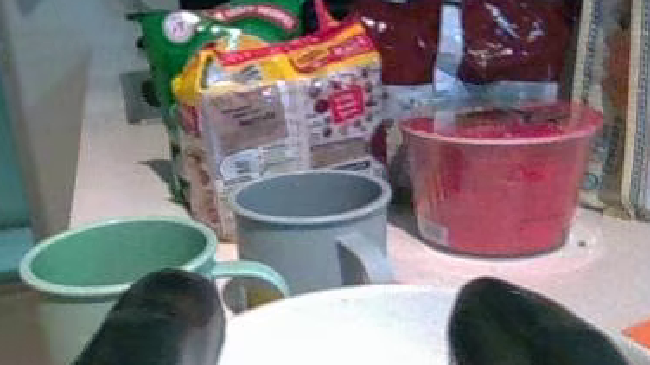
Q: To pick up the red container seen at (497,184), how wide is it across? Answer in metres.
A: About 0.104 m
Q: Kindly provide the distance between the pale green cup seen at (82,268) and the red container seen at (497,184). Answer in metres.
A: About 0.253 m
